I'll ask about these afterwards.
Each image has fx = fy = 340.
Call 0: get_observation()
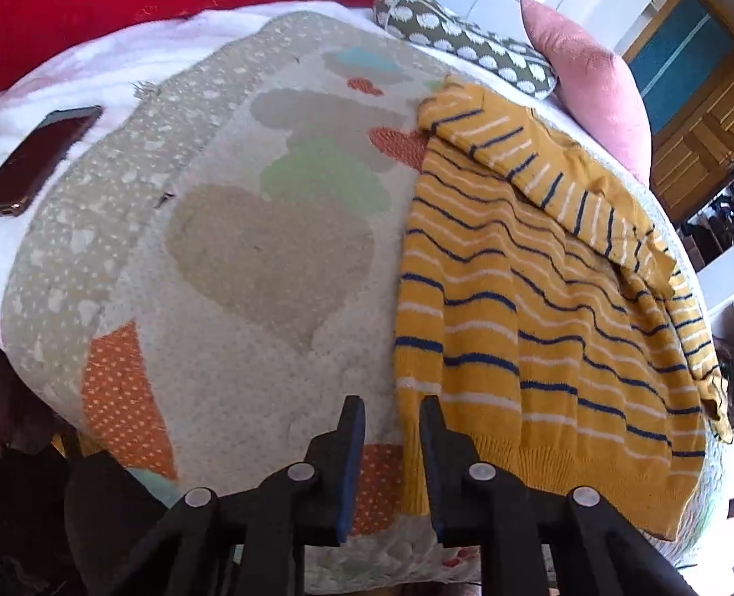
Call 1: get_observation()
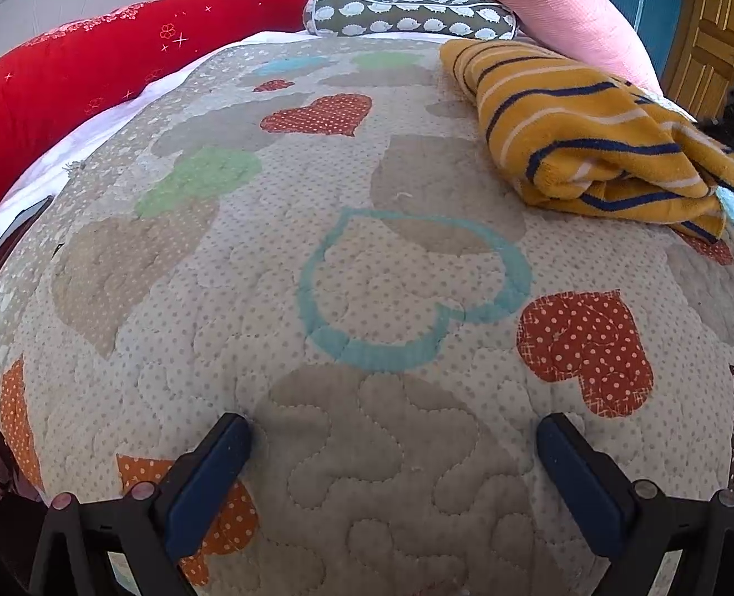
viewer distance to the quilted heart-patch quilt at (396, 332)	116 mm
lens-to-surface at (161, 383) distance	109 mm
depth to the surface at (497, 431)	94 mm
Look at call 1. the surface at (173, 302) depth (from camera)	128 mm
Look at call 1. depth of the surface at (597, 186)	139 mm
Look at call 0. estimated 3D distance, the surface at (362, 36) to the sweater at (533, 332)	508 mm
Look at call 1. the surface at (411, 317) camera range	119 mm
